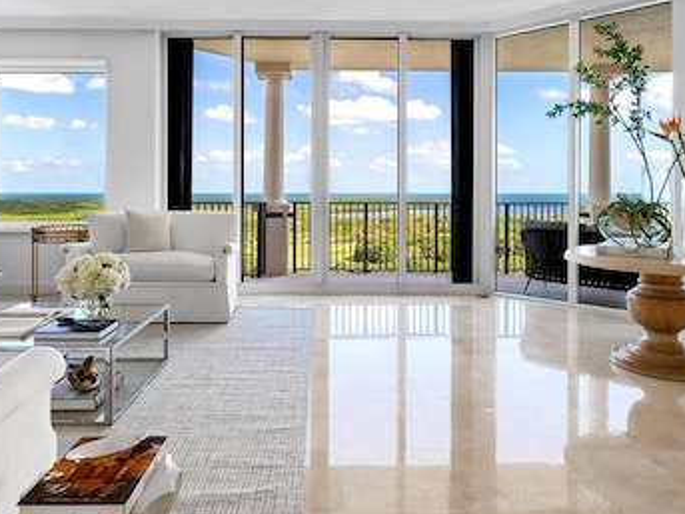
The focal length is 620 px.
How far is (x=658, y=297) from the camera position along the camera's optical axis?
3.70 m

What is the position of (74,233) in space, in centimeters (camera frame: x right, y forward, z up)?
(-241, 554, 22)

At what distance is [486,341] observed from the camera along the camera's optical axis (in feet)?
14.4

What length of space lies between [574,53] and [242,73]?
3.10 metres

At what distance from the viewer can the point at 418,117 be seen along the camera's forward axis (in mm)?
6254

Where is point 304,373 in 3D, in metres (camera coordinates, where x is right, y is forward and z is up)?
(-0.22, 3.59, -0.64)

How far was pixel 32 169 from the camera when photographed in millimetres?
6222

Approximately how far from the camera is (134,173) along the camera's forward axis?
6029mm

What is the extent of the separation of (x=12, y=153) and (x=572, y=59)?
551 cm

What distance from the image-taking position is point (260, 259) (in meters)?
6.89

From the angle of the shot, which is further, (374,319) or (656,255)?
(374,319)

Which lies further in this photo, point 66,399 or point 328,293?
point 328,293

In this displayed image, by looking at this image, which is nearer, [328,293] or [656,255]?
[656,255]

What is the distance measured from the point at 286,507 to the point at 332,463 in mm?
376

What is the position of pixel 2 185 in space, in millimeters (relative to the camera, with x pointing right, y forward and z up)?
(-3467, 6194, 739)

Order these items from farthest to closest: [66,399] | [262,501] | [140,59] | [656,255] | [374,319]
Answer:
[140,59] → [374,319] → [656,255] → [66,399] → [262,501]

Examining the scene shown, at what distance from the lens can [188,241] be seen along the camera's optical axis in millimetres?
5311

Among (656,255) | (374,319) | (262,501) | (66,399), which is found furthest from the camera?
(374,319)

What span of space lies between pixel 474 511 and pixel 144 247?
372 cm

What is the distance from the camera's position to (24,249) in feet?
19.7

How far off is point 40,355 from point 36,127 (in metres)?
5.29

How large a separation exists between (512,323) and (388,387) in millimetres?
1924

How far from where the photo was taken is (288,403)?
3.11 meters
